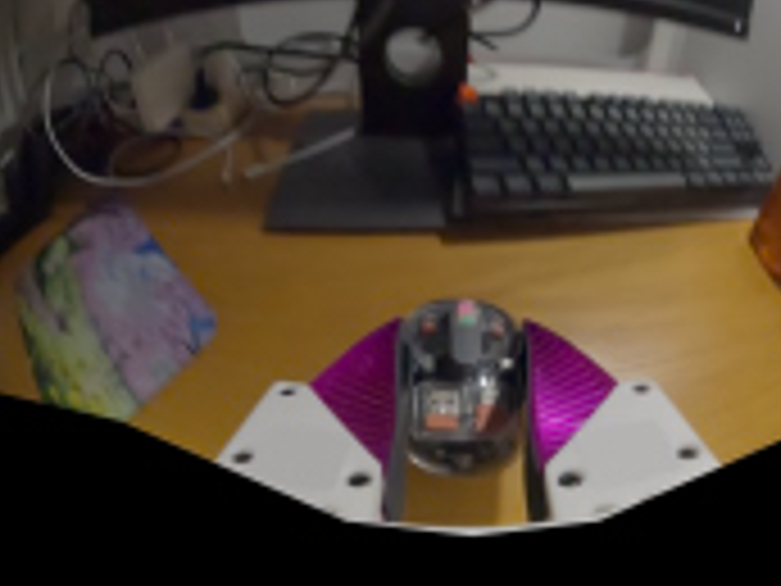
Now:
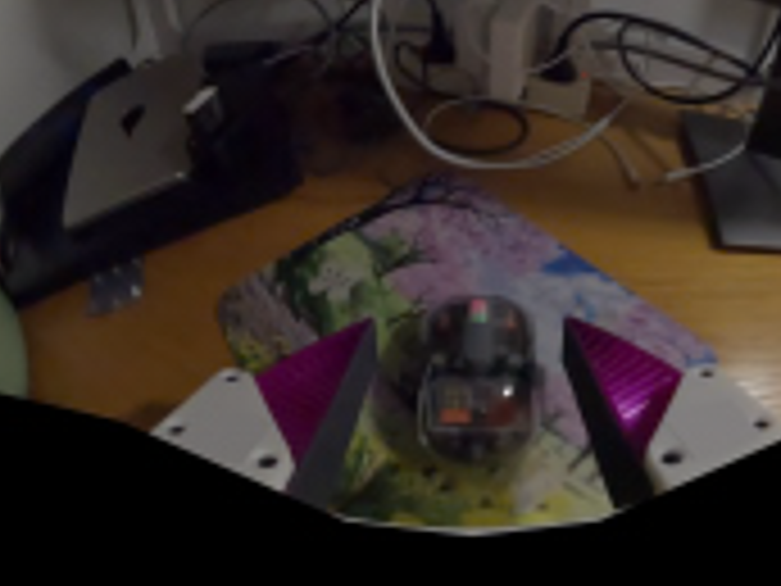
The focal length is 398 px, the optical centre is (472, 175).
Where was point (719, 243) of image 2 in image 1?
[266, 225]
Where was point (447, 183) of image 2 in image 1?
[113, 199]
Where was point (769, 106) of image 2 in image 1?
[362, 87]
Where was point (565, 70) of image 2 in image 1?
[207, 97]
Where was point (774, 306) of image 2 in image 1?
[306, 284]
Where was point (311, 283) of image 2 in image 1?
[44, 267]
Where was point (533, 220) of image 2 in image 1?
[144, 219]
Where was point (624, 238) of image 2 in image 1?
[192, 227]
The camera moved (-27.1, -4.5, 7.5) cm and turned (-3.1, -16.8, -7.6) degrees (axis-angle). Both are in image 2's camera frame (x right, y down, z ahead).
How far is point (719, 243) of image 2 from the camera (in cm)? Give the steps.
In image 1: (266, 225)
Lens distortion: too large to triangulate
Depth by eye ~ 26.7 cm
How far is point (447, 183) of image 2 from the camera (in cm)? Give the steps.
In image 1: (113, 199)
Lens distortion: too large to triangulate
Depth by eye ~ 31.9 cm
